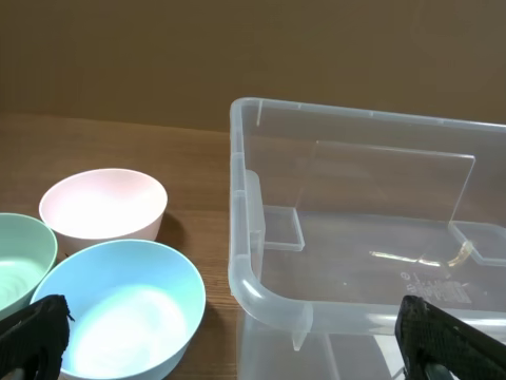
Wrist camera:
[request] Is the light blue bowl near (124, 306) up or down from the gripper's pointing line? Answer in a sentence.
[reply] Move the gripper down.
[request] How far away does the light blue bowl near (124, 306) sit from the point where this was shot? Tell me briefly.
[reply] Looks like 285 millimetres.
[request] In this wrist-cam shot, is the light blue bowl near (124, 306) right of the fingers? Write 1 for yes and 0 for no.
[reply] 0
